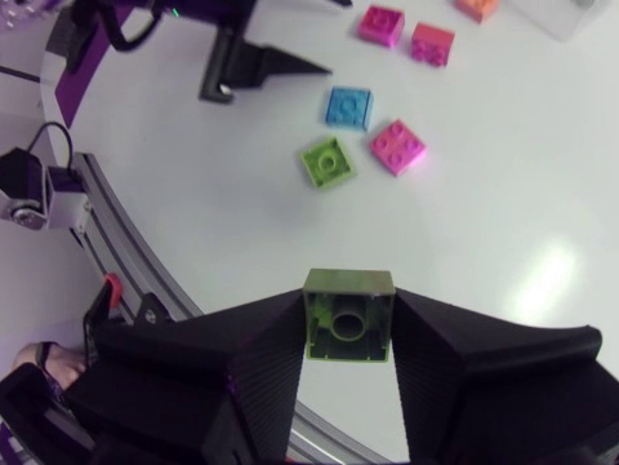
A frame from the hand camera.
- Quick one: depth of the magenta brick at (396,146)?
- 20.9 centimeters
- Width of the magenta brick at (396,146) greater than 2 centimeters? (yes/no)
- Yes
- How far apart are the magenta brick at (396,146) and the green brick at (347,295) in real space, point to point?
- 14.1 centimeters
